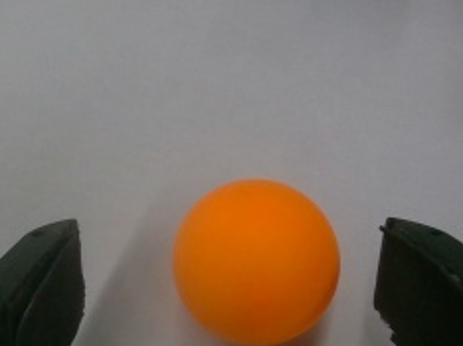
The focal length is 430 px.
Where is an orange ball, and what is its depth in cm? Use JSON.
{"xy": [258, 254], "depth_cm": 9.0}
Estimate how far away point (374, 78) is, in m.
0.180
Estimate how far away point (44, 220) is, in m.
0.132
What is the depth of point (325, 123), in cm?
16.4
